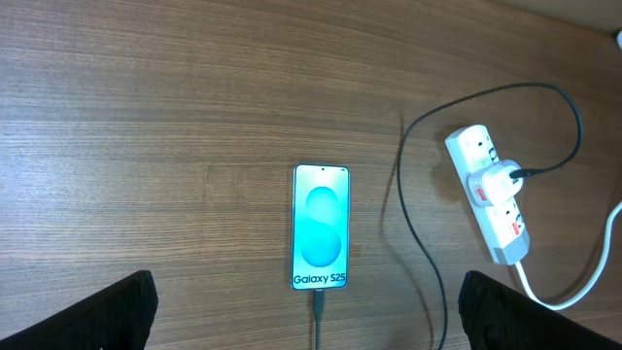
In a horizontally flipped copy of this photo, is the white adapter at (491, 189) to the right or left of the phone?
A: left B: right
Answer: A
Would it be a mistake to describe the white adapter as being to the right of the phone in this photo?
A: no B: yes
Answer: A
